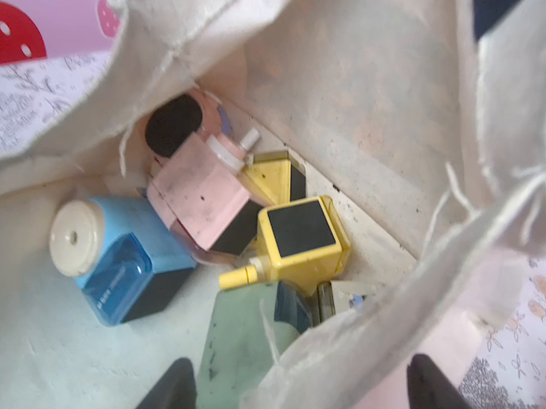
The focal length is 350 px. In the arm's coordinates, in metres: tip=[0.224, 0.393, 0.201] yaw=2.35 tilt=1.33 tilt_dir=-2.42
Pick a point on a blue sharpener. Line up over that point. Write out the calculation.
Blue sharpener: at (120, 258)
Going straight down, the gripper lands: below the image
Offset right in the image ~ -0.096 m
Offset up in the image ~ 0.103 m
Image right, in the arm's axes = (cos(yaw), sin(yaw)) = (cos(2.35), sin(2.35)) = (-0.703, 0.711)
Image up, in the arm's axes = (-sin(yaw), cos(yaw)) = (-0.711, -0.703)
Move = offset right * image right + offset up * image up = -0.096 * (-0.703, 0.711) + 0.103 * (-0.711, -0.703) = (-0.006, -0.141) m
New position = tip + move = (0.224, 0.393) + (-0.006, -0.141) = (0.218, 0.252) m
Length of the move = sqrt((-0.006)**2 + (-0.141)**2) = 0.141 m
Lined up to begin with (within 0.02 m)? 0.141 >= 0.02, so no
